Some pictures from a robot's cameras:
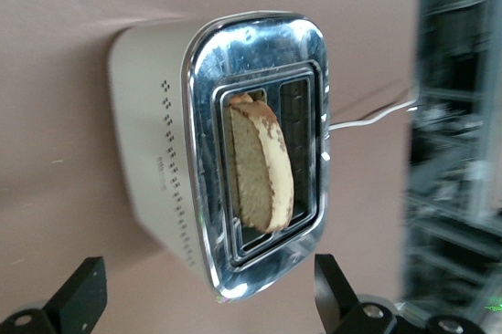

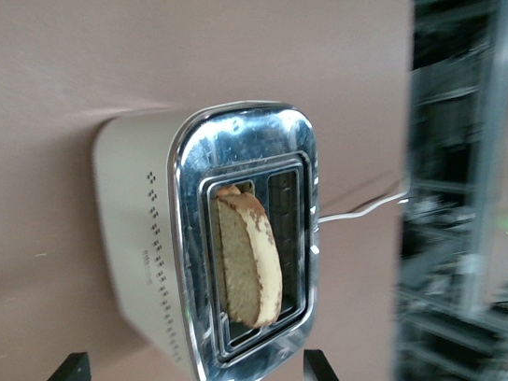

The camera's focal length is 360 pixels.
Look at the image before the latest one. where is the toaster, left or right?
left

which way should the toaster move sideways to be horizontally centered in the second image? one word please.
right

